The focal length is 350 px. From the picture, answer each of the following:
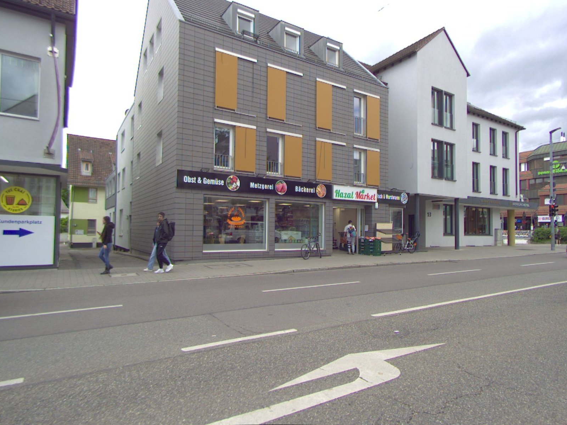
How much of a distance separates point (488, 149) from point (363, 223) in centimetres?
1864

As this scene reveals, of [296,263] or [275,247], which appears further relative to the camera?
[275,247]

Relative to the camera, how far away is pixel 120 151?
84.7 ft

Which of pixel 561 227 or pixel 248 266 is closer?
pixel 248 266

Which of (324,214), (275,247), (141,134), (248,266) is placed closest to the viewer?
(248,266)

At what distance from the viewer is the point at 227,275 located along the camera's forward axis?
34.5ft

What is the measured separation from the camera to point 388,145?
22.7 metres

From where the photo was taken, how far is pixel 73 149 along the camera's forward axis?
41.5m

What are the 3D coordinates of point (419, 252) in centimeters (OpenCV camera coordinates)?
(736, 209, 1899)

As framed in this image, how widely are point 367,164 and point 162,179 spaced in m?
10.4

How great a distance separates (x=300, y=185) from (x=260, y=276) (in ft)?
22.4

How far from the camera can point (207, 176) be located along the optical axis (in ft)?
44.5

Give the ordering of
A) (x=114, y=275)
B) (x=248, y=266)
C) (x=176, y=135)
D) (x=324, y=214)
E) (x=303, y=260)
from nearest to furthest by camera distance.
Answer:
(x=114, y=275), (x=248, y=266), (x=176, y=135), (x=303, y=260), (x=324, y=214)

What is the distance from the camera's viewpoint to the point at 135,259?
14.8 m

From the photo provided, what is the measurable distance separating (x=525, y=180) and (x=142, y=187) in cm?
7096

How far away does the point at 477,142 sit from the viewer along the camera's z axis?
29440 mm

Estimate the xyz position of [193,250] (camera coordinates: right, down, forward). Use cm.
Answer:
(-348, 142, 1342)

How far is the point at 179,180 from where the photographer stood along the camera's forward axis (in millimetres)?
12963

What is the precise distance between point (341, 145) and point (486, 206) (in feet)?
64.3

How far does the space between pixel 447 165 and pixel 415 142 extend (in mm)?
3987

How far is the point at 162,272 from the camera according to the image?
10.7 m

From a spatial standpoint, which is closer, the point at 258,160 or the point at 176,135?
the point at 176,135

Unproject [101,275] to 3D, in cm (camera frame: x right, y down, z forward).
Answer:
(-533, 178, 1012)
